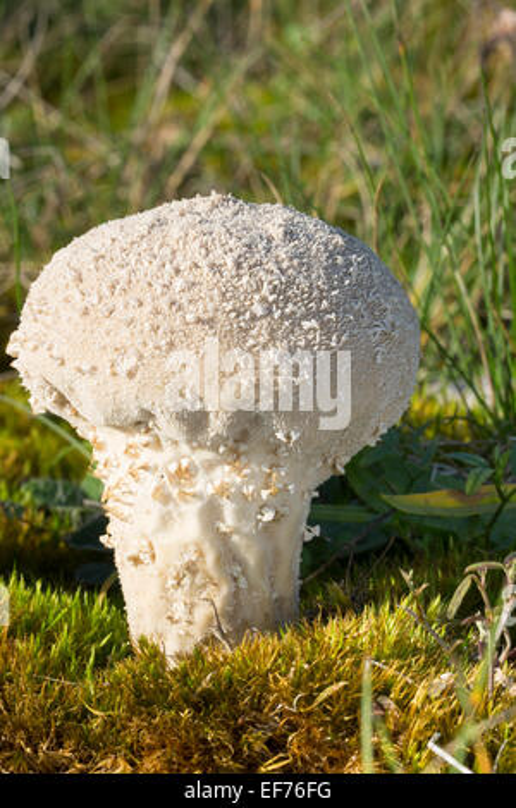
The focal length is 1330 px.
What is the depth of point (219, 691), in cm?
23.5
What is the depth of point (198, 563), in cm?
24.9
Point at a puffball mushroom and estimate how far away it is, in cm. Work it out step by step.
Position in the image: (205, 451)
Endpoints: (188, 650), (226, 196)
Size in pixels = sqrt((226 - 188)**2 + (650 - 196)**2) = 456 px
Real size ~ 8.3 cm
Distance = focal length * real size / size in pixels = 1330 * 8.3 / 456 = 24.2 cm
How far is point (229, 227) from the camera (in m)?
0.243
